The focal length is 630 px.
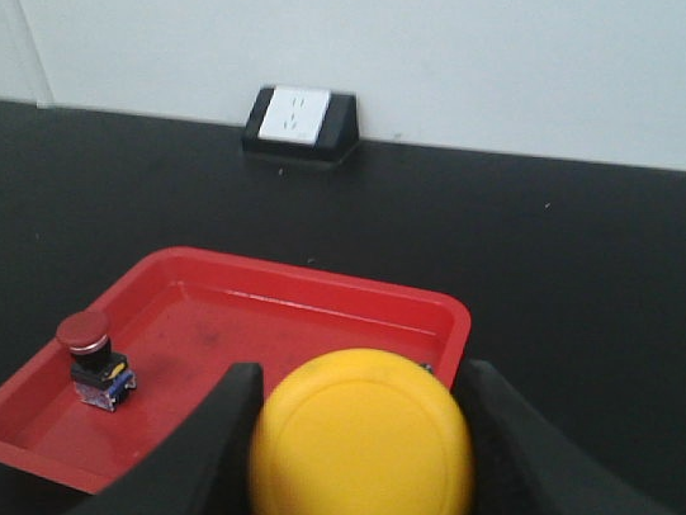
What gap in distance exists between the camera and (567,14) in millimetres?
751

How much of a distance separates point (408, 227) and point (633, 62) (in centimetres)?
33.2

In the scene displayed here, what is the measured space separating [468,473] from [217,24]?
0.93m

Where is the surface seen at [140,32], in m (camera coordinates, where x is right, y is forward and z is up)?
(-0.314, 0.987, 0.349)

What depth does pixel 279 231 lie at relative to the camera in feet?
2.33

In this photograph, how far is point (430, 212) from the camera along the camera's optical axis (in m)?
0.76

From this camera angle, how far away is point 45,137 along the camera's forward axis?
1.03m

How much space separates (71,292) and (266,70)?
43.9 centimetres

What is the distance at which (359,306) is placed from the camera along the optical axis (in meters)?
0.64

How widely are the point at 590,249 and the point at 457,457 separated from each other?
63.7 centimetres

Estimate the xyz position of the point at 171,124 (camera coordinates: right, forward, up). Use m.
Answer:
(-0.292, 1.084, 0.227)

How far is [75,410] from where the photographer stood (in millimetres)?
556

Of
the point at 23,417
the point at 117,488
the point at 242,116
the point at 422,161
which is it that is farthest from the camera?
the point at 242,116

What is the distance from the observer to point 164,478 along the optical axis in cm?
7.9

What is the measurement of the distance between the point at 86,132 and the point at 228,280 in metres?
0.51

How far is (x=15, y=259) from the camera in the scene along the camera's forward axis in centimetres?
72.4

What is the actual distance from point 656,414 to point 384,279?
0.31 m

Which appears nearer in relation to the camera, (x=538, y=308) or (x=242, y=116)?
(x=538, y=308)

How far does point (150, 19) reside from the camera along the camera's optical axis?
0.97 metres

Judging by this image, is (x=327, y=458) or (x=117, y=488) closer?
(x=117, y=488)

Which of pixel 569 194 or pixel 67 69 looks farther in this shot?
pixel 67 69

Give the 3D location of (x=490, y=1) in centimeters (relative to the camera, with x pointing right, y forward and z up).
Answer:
(18.2, 77.4, 31.6)

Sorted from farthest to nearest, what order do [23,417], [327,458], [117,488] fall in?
1. [23,417]
2. [327,458]
3. [117,488]
